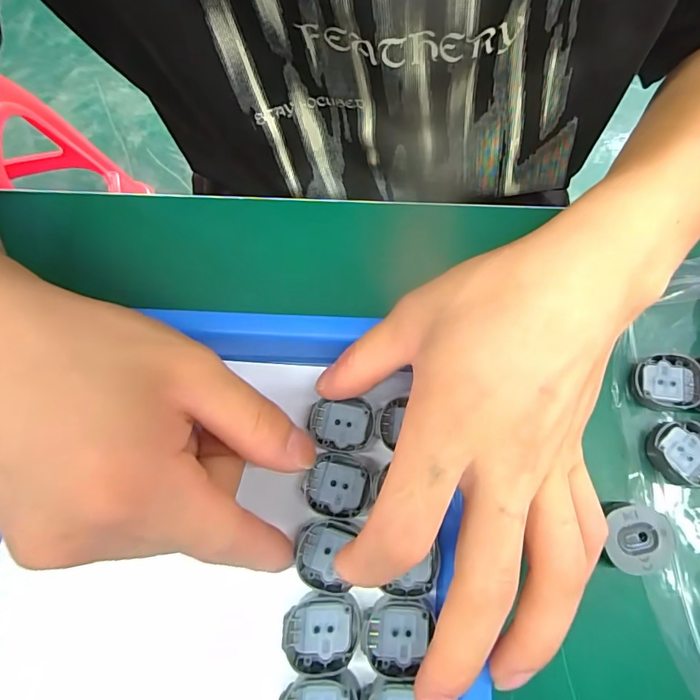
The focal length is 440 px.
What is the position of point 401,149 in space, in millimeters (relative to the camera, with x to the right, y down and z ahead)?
(33, -121, 252)

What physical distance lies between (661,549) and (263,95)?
279 mm

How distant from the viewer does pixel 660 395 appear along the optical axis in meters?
0.19

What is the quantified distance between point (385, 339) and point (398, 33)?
14.0 centimetres

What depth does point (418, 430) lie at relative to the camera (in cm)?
13.8

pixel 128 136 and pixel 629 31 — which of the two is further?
pixel 128 136

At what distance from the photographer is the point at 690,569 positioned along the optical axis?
17.9cm

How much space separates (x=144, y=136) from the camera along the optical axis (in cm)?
116.9

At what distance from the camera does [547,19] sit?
0.18 metres

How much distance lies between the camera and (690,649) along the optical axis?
17.0 centimetres

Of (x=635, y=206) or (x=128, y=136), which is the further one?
(x=128, y=136)

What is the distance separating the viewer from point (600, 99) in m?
0.20

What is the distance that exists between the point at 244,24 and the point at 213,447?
186 mm

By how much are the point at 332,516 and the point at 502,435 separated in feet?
0.29

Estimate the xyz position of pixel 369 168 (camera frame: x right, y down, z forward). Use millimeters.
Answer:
(15, -119, 277)

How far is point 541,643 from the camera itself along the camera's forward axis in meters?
0.14

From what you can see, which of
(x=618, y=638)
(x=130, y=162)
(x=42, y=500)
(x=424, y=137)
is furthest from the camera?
(x=130, y=162)

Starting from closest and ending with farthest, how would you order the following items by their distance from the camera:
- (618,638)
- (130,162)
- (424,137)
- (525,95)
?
1. (618,638)
2. (525,95)
3. (424,137)
4. (130,162)

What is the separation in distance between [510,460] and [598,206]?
0.314 ft

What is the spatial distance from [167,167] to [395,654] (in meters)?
1.20

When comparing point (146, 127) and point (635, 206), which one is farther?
point (146, 127)

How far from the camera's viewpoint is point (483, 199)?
26.9cm

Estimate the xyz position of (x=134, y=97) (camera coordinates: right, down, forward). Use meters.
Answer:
(-0.548, -0.669, 1.182)
